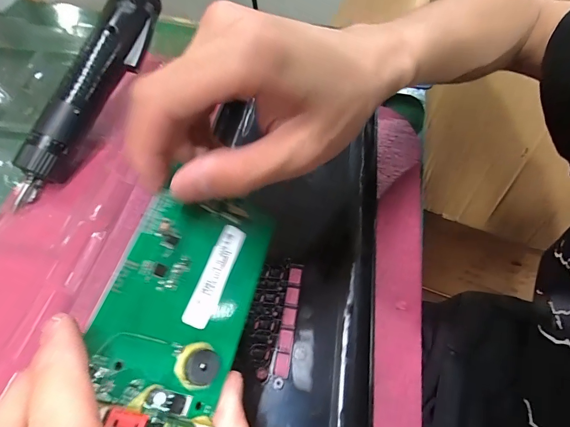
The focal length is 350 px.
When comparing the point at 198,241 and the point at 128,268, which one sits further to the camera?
the point at 198,241

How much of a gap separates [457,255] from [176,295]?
2.191 feet

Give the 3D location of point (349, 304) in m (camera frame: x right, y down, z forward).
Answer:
(0.047, 0.065, 0.250)

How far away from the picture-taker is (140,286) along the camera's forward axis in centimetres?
14.5

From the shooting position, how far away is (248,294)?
176 mm

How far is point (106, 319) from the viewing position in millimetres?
136

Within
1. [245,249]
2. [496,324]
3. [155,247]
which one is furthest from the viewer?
[496,324]

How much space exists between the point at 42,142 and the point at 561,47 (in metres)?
0.403

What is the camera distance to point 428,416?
347 mm

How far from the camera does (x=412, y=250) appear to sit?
279mm

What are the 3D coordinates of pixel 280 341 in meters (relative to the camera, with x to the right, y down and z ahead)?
(-0.003, 0.087, 0.240)

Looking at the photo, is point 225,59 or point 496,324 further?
point 496,324

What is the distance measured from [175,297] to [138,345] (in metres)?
0.022

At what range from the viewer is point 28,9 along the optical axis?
0.508m

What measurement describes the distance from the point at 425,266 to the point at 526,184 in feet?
1.087

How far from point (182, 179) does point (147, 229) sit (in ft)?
0.085

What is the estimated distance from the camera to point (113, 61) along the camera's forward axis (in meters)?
0.315

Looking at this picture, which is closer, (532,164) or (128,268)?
(128,268)

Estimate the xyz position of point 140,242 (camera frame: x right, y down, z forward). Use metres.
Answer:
(-0.059, 0.012, 0.149)

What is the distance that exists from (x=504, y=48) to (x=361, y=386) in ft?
0.880

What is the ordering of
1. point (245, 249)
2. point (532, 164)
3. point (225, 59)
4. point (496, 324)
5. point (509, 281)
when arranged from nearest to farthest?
point (225, 59) < point (245, 249) < point (496, 324) < point (532, 164) < point (509, 281)

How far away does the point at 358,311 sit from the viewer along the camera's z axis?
0.243 meters

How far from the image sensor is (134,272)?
14.5cm
